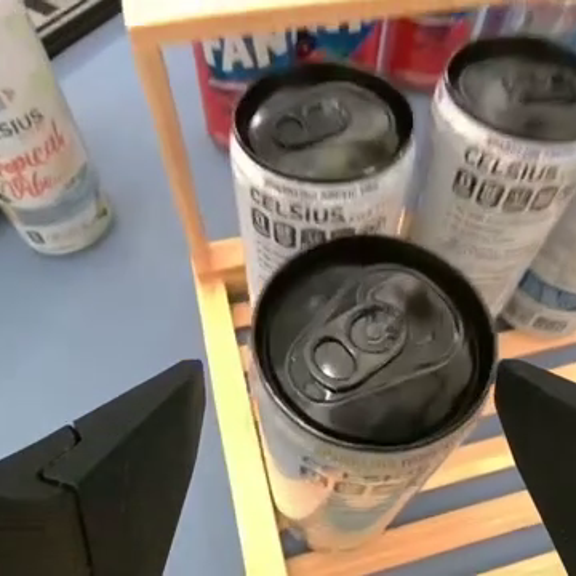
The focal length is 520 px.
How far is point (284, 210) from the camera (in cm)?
15.5
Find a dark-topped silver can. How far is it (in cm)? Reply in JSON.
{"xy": [373, 341], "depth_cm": 10.7}
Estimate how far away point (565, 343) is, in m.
0.282
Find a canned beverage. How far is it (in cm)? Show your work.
Pixel: (527, 98)
Endpoints: (434, 122), (567, 202)
Span in pixels = √((567 - 434)² + (202 - 122)²) = 155 px
True span ≈ 5.2 cm
Depth = focal length · true span / span in pixels = 520 · 5.2 / 155 = 17.4 cm
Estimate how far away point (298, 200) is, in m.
0.151
